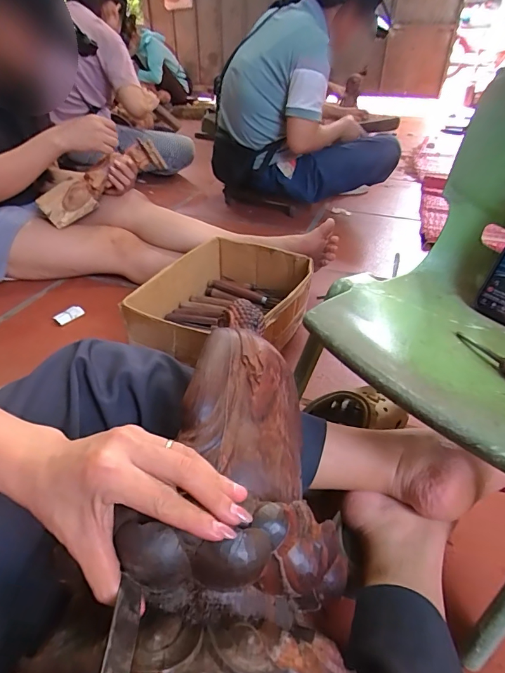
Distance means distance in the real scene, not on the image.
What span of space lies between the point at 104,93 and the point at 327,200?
91.4cm

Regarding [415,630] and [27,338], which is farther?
[27,338]

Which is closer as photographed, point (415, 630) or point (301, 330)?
point (415, 630)

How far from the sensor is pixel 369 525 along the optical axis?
417mm

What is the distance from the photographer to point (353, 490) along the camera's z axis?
1.444 feet

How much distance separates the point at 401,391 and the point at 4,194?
2.983 feet

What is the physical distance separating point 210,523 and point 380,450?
25.5 cm

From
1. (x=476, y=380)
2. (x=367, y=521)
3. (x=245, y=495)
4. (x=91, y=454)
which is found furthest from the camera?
(x=367, y=521)

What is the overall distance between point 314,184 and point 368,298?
952mm

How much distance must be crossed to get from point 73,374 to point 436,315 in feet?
1.296

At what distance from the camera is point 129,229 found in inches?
39.02

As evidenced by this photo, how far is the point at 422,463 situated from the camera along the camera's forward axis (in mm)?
419

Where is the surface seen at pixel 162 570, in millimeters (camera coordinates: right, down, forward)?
(-54, 141, 245)

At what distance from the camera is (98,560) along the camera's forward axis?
0.239m

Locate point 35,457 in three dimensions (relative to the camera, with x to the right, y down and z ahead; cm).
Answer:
(-14.2, 8.0, 26.7)

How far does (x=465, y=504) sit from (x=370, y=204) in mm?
1314

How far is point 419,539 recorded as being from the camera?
399mm

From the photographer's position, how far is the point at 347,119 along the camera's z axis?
1256 mm

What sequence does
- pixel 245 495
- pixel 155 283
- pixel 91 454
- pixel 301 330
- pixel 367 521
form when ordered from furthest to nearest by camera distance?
1. pixel 301 330
2. pixel 155 283
3. pixel 367 521
4. pixel 245 495
5. pixel 91 454

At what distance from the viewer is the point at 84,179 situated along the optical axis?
3.115 feet

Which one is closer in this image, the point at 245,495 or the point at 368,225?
the point at 245,495

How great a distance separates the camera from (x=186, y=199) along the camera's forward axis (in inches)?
61.97

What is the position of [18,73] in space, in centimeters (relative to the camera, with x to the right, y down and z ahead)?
(-51.7, -58.0, 89.5)
